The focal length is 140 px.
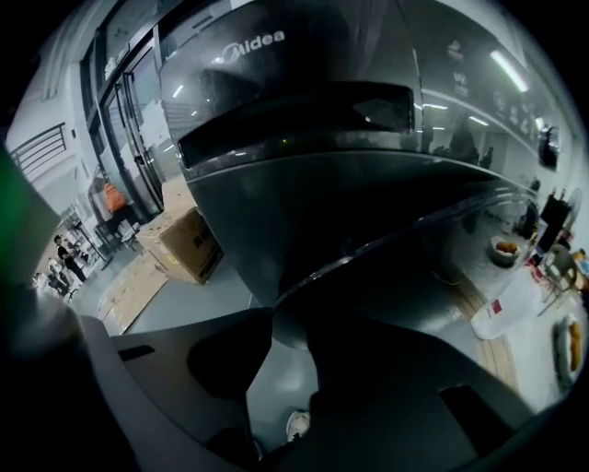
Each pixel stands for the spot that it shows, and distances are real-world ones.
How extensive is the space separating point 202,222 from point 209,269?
0.369 m

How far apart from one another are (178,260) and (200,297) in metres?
0.308

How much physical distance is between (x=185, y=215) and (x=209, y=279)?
0.511m

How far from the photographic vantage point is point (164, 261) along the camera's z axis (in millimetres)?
817

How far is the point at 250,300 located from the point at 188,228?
629 mm

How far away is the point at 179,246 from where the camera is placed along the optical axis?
74.6cm

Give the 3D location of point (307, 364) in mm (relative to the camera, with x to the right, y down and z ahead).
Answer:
(73, 564, 494)

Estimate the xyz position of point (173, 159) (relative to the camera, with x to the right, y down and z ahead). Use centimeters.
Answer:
(-130.8, -87.2, 113.8)

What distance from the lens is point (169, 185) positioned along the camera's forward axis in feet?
2.972

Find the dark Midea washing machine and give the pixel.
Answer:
(304, 139)

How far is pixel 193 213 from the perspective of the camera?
843 mm

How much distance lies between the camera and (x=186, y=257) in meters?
0.791

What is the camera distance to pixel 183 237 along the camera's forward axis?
77.3cm

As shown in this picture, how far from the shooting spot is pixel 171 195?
925mm

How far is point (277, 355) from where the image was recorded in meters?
0.542
